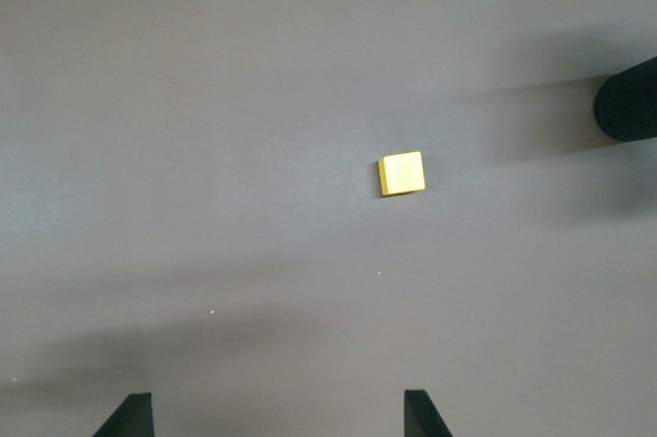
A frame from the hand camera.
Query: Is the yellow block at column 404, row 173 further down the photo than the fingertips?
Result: No.
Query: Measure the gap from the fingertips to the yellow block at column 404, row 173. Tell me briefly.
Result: The distance separating the yellow block at column 404, row 173 from the fingertips is 43.8 cm.
